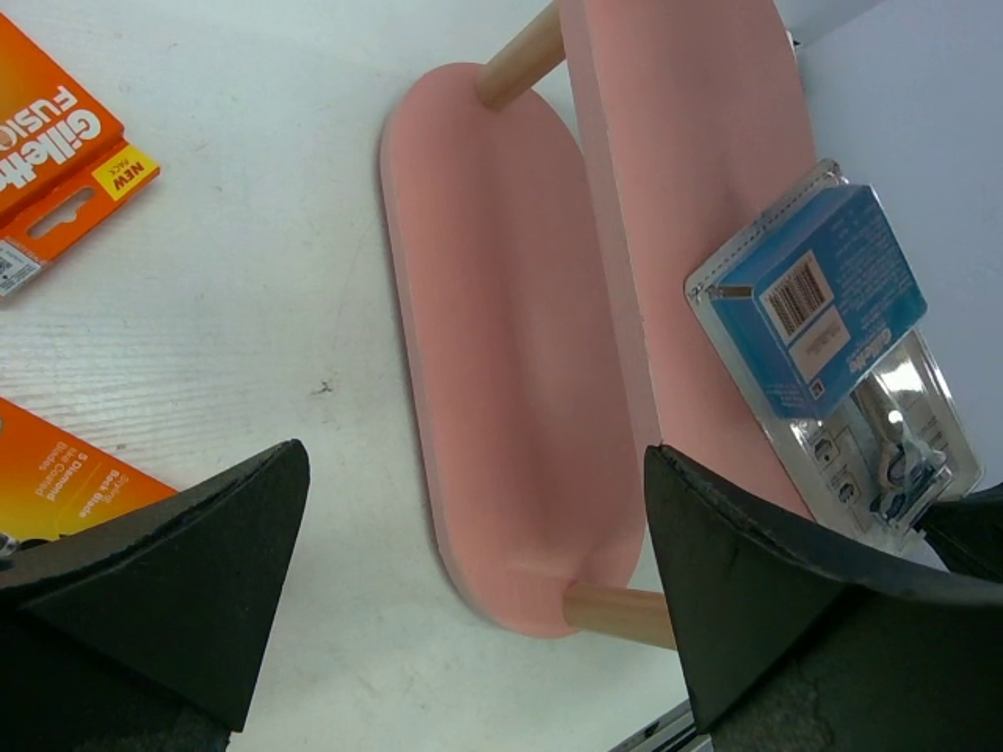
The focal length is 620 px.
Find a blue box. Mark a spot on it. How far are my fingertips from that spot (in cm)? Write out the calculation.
Where the fingertips would meet: at (477, 454), depth ≈ 14.9 cm
Blue box: at (823, 298), depth ≈ 27.2 cm
Forward = object depth - fingertip depth = 27.2 - 14.9 = 12.3 cm
Right of the fingertips ≈ 15.0 cm
Down from the fingertips ≈ -5.5 cm
Total distance = √(forward² + right² + down²) = √(12.3² + 15.0² + (-5.5)²) = 20.2 cm
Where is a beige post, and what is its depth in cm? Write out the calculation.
Location: (535, 54)
Edges: (511, 43), (542, 76)
Size in pixels = √((542 - 511)² + (76 - 43)²) = 45 px
Physical size ≈ 2.9 cm
Distance = focal length · physical size / size in pixels = 620 · 2.9 / 45 = 40.0 cm
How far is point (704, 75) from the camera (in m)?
0.294
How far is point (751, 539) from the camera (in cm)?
8.8
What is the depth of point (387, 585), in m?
0.366
